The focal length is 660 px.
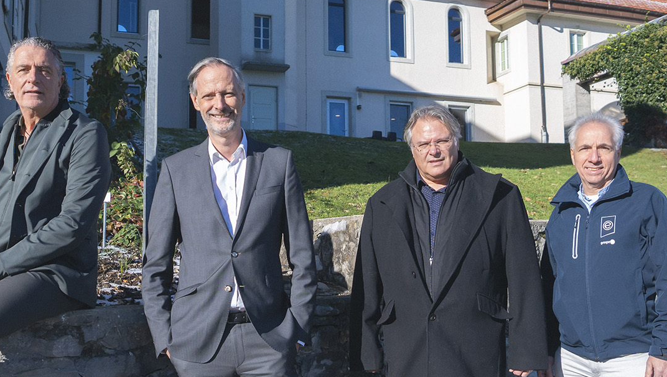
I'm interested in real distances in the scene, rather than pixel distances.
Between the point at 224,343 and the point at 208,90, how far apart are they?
1.00 metres

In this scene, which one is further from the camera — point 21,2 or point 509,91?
point 509,91

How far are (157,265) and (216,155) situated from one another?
0.52 m

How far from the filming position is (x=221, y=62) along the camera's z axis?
2.72m

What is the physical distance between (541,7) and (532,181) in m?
14.4

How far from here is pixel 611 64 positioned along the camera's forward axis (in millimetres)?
20165

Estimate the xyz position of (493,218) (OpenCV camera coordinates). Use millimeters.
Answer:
(678, 133, 2970)

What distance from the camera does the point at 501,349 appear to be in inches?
115

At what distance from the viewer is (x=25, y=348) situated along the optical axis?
7.96 ft

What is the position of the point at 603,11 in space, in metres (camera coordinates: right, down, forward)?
(9.18, -6.03, 24.94)

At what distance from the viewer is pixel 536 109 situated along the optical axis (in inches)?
921

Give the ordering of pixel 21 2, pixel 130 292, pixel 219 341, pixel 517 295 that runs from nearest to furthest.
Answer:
pixel 219 341
pixel 517 295
pixel 130 292
pixel 21 2

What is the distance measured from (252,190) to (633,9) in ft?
86.8

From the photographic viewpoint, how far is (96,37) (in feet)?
20.9

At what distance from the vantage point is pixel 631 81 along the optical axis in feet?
61.8

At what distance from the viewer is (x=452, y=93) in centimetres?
2411

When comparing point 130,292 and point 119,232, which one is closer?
point 130,292

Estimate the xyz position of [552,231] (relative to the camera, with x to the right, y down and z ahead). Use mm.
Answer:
(1011, 210, 3262)

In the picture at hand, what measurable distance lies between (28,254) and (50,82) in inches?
30.5

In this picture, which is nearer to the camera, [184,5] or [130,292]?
[130,292]

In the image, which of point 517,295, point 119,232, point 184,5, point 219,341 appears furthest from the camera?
point 184,5

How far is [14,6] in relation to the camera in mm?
14531

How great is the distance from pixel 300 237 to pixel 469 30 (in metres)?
23.4
